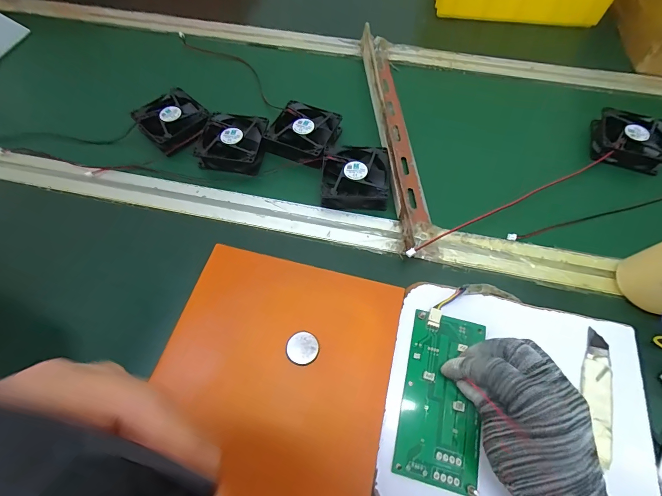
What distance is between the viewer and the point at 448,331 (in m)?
0.302

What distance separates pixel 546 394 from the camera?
21.2 cm

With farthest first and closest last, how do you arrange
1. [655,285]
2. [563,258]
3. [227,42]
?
[227,42]
[563,258]
[655,285]

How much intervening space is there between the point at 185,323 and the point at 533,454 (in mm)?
288

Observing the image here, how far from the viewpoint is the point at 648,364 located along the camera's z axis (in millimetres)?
288

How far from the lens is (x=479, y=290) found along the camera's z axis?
0.319 meters

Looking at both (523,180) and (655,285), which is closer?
(655,285)

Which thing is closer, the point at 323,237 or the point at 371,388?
the point at 371,388

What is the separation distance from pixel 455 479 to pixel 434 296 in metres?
0.148

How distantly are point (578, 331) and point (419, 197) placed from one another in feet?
0.684

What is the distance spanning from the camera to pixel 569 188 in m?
0.444

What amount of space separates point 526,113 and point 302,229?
405 millimetres

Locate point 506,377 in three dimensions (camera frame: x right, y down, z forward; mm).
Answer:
(123, 91, 228)

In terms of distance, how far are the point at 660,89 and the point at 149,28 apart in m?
0.836

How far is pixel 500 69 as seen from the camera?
0.516m

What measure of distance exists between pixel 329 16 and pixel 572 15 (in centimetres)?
49.9

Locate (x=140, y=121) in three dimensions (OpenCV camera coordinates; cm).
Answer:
(-25.5, -16.9, 43.4)

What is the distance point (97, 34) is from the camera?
34.01 inches

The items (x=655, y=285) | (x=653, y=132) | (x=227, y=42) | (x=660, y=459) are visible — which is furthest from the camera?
(x=227, y=42)

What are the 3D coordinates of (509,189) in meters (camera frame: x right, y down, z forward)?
(0.281, -0.092, 0.510)

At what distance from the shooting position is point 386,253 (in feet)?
1.190

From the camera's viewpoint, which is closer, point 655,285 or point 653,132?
point 655,285

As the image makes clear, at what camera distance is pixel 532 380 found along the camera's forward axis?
223 millimetres
